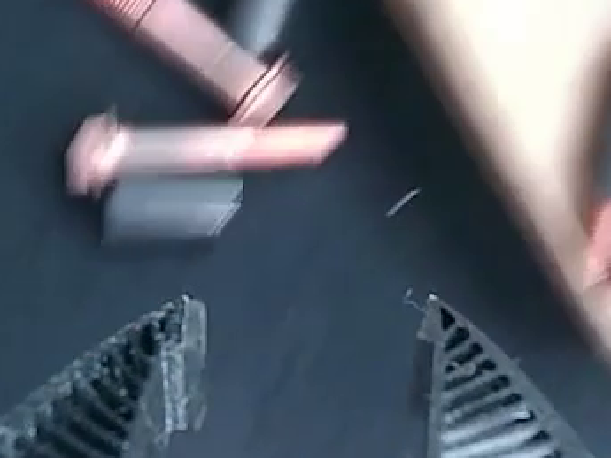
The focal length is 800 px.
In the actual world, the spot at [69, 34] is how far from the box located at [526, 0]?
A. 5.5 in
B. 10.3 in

A. 5.5 in

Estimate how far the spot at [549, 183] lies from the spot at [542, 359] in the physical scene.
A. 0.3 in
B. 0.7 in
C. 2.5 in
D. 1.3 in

C. 2.5 in

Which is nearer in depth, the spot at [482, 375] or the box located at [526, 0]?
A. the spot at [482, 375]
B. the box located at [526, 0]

A. the spot at [482, 375]

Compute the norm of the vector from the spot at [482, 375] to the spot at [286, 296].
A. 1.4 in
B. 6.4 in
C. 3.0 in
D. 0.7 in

B. 6.4 in

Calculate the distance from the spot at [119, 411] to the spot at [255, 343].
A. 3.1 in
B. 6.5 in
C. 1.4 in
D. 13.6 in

B. 6.5 in

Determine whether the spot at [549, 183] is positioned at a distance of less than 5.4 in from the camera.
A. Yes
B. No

B. No

